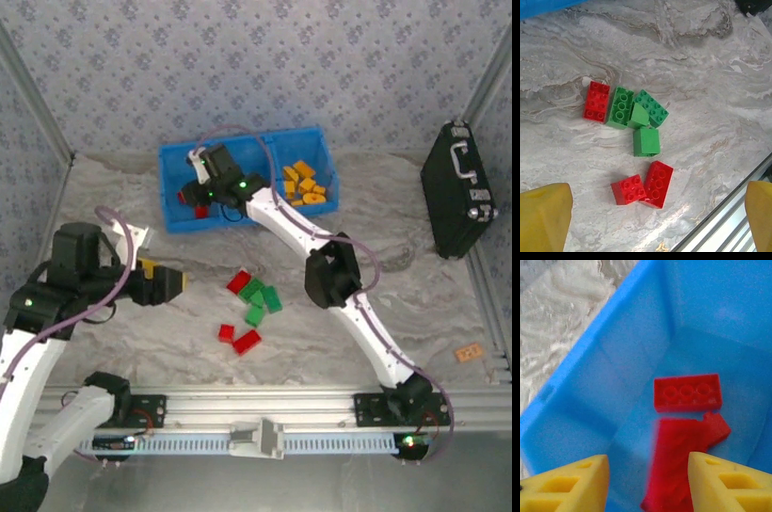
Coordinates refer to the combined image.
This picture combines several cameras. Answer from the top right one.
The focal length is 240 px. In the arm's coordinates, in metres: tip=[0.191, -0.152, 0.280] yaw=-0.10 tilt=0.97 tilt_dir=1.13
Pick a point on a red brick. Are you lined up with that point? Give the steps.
Red brick: pixel (597, 102)
Spot straight below the gripper: (568, 211)
Error right in the picture ~ 0.018 m
Error up in the picture ~ 0.155 m
Picture right, in the arm's axes = (cos(yaw), sin(yaw)) = (cos(-0.10), sin(-0.10)) = (0.995, -0.100)
Picture up, in the arm's axes = (-sin(yaw), cos(yaw)) = (0.100, 0.995)
Move = error right * picture right + error up * picture up = 0.018 * (0.995, -0.100) + 0.155 * (0.100, 0.995) = (0.033, 0.152) m
Target = tip + move = (0.191, -0.152) + (0.033, 0.152) = (0.224, 0.000) m
Length of the move = sqrt(0.033**2 + 0.152**2) = 0.156 m
Lined up (within 0.02 m)? 0.156 >= 0.02, so no
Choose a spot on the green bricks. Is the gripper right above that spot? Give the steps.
Green bricks: pixel (639, 114)
Spot straight below the gripper: (568, 211)
Error right in the picture ~ 0.084 m
Error up in the picture ~ 0.142 m
Picture right, in the arm's axes = (cos(yaw), sin(yaw)) = (cos(-0.10), sin(-0.10)) = (0.995, -0.100)
Picture up, in the arm's axes = (-sin(yaw), cos(yaw)) = (0.100, 0.995)
Move = error right * picture right + error up * picture up = 0.084 * (0.995, -0.100) + 0.142 * (0.100, 0.995) = (0.098, 0.133) m
Target = tip + move = (0.191, -0.152) + (0.098, 0.133) = (0.289, -0.019) m
Length of the move = sqrt(0.098**2 + 0.133**2) = 0.165 m
Lined up (within 0.02 m)? 0.165 >= 0.02, so no
